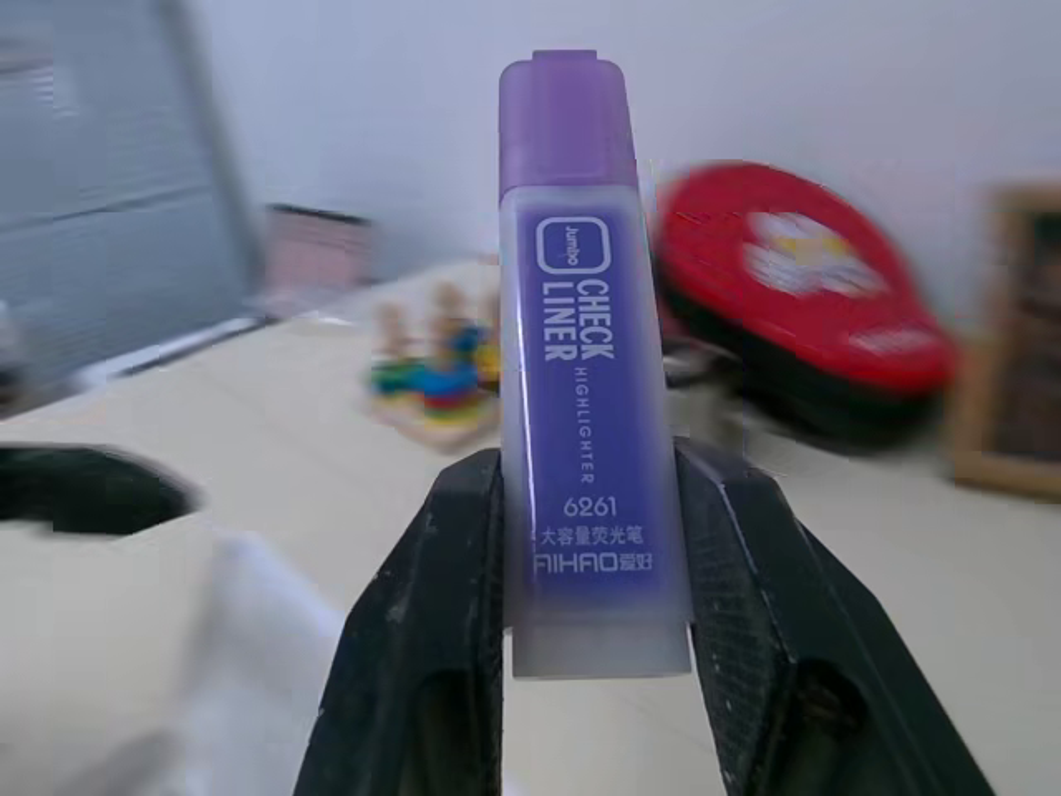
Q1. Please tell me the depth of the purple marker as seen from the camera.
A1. 9.3 centimeters

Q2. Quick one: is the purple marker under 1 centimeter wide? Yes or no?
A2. no

